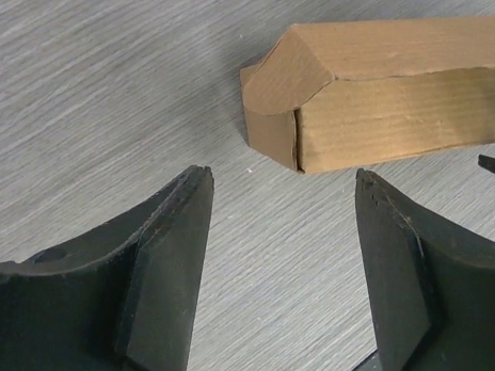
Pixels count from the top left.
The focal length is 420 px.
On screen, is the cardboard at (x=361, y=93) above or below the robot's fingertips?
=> Above
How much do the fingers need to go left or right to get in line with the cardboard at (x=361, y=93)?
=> 1.4 in right
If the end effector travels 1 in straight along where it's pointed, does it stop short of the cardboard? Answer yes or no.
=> Yes
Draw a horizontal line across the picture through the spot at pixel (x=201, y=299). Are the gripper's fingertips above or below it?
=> Above
